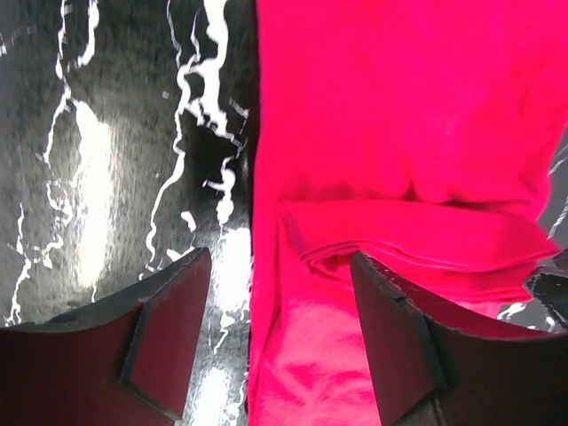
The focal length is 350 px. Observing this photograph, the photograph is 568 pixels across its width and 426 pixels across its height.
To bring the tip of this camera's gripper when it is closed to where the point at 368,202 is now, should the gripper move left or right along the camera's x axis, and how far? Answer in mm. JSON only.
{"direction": "right", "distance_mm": 45}

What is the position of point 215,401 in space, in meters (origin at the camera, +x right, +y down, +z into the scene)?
(-0.046, 0.121, 0.225)

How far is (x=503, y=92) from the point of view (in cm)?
18.6

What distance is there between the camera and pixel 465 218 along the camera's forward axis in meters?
0.190

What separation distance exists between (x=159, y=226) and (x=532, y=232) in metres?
0.205

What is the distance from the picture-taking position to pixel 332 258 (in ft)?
0.556

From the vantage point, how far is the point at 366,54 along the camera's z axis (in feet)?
0.560

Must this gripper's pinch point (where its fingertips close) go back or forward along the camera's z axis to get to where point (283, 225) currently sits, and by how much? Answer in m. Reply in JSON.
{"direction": "forward", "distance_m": 0.024}

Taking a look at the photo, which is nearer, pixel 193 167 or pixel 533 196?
pixel 193 167

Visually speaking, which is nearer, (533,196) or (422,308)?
(422,308)

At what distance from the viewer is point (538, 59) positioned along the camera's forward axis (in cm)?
18.8

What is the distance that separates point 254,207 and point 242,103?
0.052 metres

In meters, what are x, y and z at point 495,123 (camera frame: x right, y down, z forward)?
(0.117, -0.052, 0.191)

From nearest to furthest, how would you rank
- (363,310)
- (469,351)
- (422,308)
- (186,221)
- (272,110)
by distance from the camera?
(469,351) < (422,308) < (363,310) < (272,110) < (186,221)

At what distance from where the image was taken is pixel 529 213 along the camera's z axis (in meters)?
0.207

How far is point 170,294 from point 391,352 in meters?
0.066

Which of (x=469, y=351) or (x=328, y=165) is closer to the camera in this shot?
(x=469, y=351)

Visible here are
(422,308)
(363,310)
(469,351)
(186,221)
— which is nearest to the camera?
(469,351)

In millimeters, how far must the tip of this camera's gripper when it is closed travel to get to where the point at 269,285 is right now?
47

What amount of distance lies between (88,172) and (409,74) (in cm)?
16.7

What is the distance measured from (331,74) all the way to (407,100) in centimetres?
4.3

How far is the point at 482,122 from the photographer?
0.621 ft

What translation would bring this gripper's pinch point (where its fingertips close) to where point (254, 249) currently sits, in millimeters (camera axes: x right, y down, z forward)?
(-15, -1, 38)

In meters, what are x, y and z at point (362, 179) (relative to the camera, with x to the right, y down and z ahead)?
(0.040, -0.019, 0.181)

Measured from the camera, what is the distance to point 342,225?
0.161 meters

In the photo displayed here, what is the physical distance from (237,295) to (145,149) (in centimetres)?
9.6

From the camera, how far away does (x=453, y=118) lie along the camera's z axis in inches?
7.29
